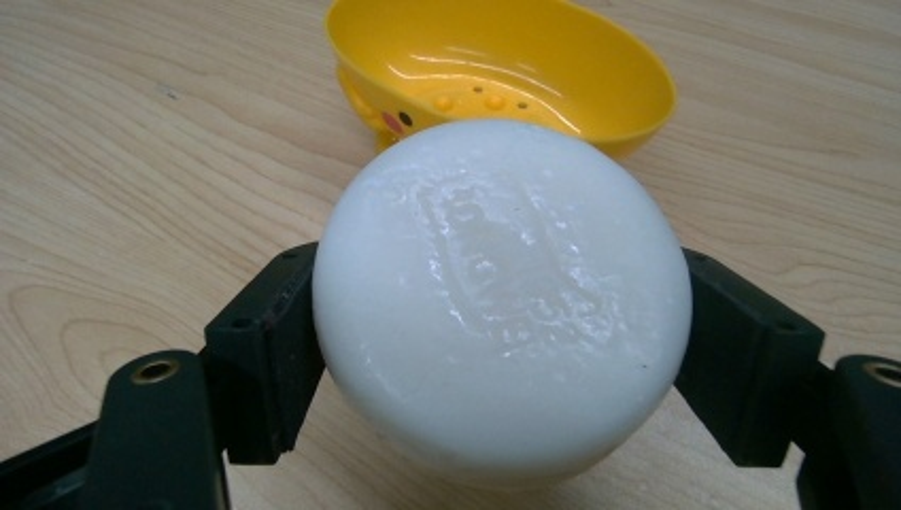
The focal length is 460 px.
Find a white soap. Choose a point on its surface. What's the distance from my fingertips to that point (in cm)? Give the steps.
Where the fingertips would meet: at (486, 281), depth: about 11.2 cm
White soap: at (502, 292), depth: about 7.2 cm
Forward = object depth - fingertip depth = 7.2 - 11.2 = -4.0 cm
Right of the fingertips: about -0.1 cm
Down from the fingertips: about -0.1 cm
Distance = sqrt(forward^2 + right^2 + down^2) = sqrt((-4.0)^2 + (-0.1)^2 + (-0.1)^2) = 4.0 cm
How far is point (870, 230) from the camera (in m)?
0.182
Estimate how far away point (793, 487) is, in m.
0.133
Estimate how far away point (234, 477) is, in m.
0.140
